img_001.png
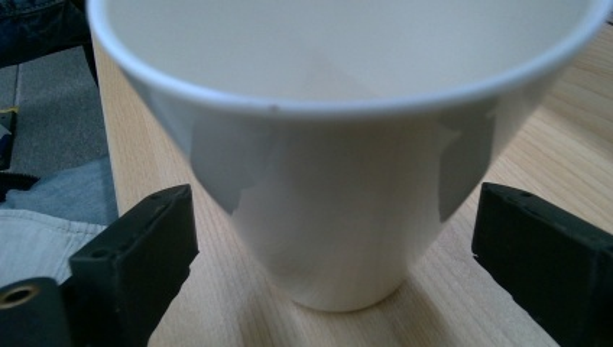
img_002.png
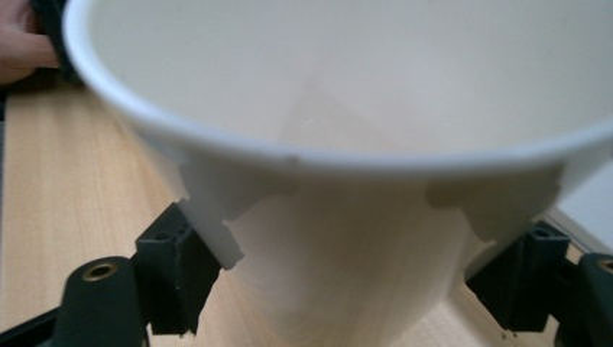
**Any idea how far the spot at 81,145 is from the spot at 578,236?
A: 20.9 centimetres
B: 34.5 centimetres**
B: 34.5 centimetres

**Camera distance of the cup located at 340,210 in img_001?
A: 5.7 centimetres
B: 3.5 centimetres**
A: 5.7 centimetres

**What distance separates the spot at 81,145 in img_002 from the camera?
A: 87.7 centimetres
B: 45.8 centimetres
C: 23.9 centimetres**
C: 23.9 centimetres

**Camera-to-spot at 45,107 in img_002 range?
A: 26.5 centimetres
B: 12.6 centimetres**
A: 26.5 centimetres

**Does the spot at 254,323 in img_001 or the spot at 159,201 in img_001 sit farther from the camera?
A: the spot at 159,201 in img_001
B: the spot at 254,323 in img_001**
B: the spot at 254,323 in img_001

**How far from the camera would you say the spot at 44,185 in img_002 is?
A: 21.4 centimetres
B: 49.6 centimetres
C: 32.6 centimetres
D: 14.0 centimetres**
A: 21.4 centimetres

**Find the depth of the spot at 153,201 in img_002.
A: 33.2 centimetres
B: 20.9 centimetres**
B: 20.9 centimetres

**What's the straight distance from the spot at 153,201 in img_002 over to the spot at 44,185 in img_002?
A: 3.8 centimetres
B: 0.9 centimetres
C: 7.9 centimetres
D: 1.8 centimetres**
C: 7.9 centimetres

